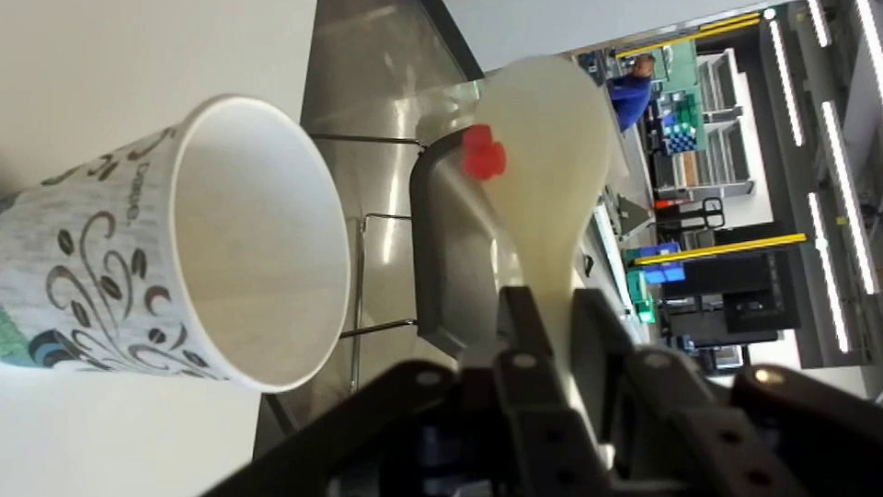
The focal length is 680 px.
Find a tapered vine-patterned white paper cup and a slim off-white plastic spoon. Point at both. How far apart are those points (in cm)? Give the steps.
Tapered vine-patterned white paper cup: pixel (128, 254), depth ≈ 17.4 cm
Slim off-white plastic spoon: pixel (555, 134), depth ≈ 18.2 cm
Gap in the image plane ≈ 11.6 cm
Depth gap = 18.2 − 17.4 = 0.8 cm
Total distance = √(gap in the image plane² + depth gap²) = √(11.6² + 0.8²) = 11.6 cm
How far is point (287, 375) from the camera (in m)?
0.21
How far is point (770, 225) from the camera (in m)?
4.91
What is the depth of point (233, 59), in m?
0.39
